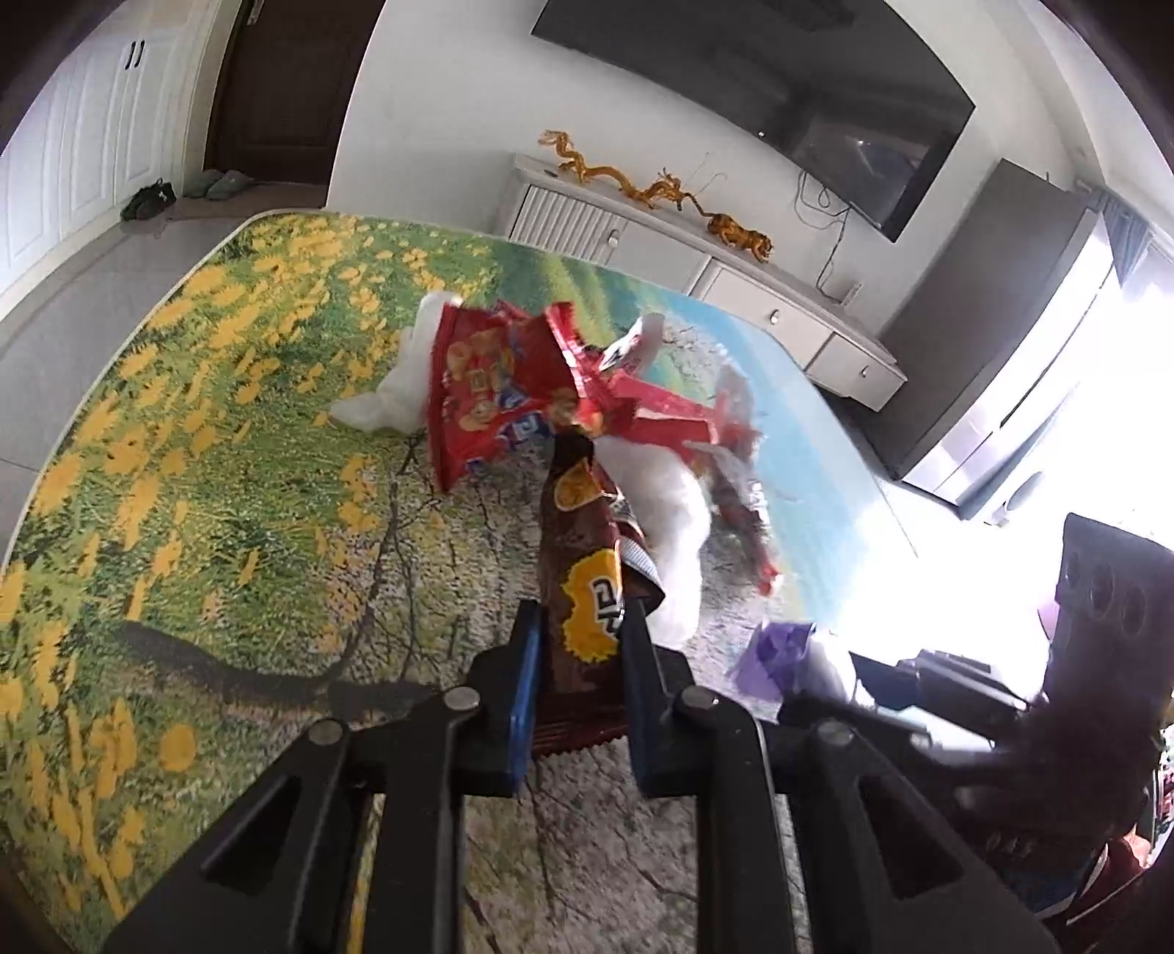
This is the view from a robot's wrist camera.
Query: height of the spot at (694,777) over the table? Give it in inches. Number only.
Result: 3.0
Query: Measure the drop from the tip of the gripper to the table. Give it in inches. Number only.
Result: 1.2
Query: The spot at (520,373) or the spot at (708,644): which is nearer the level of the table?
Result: spot at (708,644)
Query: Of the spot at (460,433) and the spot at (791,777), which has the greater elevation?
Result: spot at (791,777)
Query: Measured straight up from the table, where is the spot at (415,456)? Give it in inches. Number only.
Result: 0.0
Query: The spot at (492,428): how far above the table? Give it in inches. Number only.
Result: 1.3
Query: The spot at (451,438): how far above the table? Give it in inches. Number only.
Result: 0.9
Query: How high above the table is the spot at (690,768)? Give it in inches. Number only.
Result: 3.0
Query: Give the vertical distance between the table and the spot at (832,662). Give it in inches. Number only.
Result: 1.8
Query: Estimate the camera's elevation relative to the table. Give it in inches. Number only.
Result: 5.6
